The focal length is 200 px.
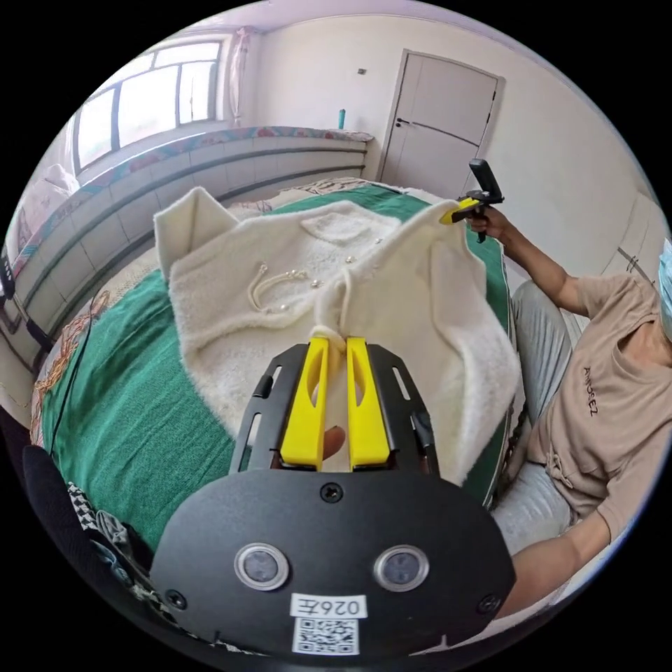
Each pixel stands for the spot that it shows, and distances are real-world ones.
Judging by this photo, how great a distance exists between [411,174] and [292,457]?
2.864 metres

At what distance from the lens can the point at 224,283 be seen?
0.300 metres

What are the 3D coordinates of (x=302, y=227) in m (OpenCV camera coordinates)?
(-0.095, -0.302, 0.466)

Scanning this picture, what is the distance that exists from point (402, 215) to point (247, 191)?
1.106 metres

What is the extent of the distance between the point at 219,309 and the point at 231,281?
61 millimetres

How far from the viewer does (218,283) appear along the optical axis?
293 mm

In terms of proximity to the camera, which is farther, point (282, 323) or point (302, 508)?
point (282, 323)

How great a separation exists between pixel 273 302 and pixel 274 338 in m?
0.070

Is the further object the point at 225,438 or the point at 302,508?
the point at 225,438

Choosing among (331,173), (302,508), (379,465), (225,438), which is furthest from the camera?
(331,173)

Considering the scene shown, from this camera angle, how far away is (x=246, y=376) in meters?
0.241

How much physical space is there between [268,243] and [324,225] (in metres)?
0.195

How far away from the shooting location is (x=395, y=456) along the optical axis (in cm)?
6.1

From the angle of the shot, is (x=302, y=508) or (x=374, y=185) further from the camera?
(x=374, y=185)

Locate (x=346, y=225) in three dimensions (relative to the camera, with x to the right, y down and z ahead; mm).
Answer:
(22, -333, 507)

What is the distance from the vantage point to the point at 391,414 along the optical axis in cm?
7.6

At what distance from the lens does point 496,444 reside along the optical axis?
0.732 feet

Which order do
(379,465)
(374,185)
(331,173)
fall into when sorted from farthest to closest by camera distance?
1. (331,173)
2. (374,185)
3. (379,465)

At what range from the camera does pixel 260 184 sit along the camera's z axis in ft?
3.571

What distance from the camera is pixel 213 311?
0.276m

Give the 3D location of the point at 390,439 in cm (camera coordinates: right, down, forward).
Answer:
(1.9, 3.7, 6.7)

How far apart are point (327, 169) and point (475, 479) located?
2370 mm

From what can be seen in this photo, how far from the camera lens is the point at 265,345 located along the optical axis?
271 mm
